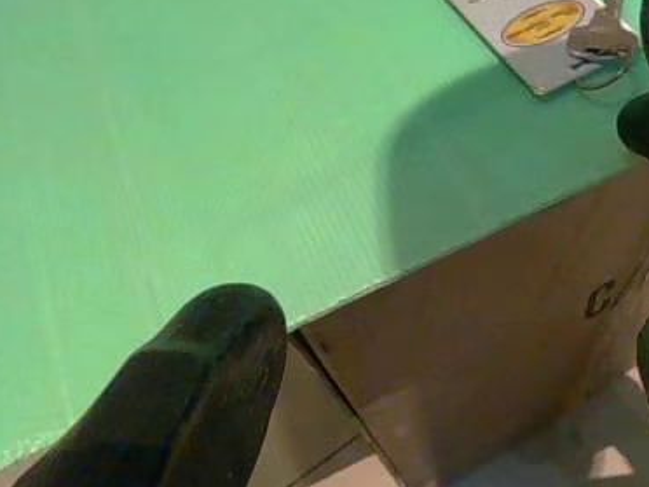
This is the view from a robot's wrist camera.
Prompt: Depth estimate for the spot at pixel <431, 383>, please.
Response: 406 millimeters

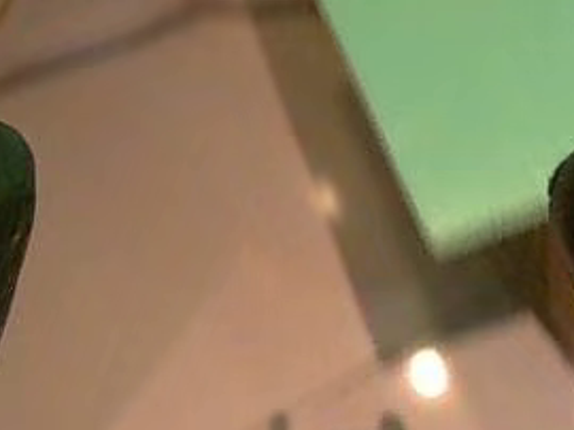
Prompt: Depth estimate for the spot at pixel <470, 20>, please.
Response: 324 millimeters

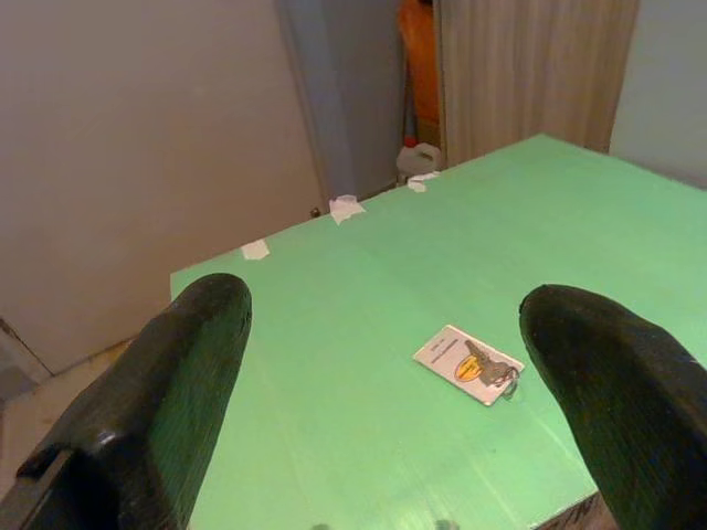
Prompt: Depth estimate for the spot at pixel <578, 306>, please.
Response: 84 millimeters

